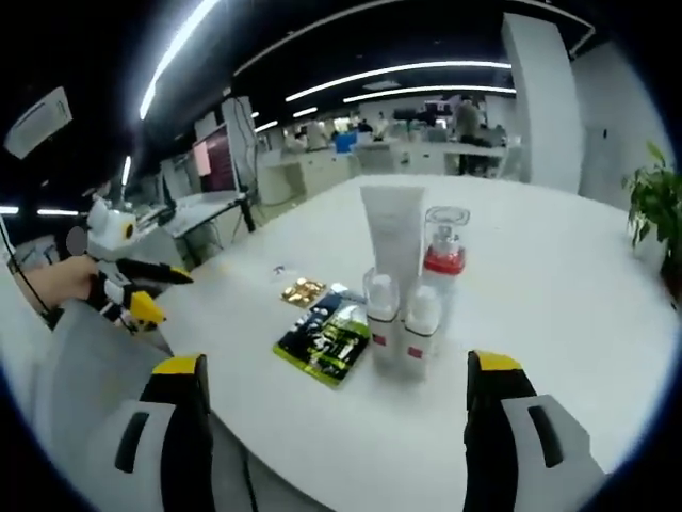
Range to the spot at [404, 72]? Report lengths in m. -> Its depth is about 3.567 metres.
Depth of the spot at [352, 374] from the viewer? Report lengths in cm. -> It's roughly 23.9 centimetres from the lens.
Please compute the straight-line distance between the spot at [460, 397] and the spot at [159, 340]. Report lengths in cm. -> roughly 51.1 centimetres
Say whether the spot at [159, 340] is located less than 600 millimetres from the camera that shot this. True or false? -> True
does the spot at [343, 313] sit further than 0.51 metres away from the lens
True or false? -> False
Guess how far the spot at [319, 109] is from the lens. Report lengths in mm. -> The camera is 4439 millimetres from the spot at [319, 109].
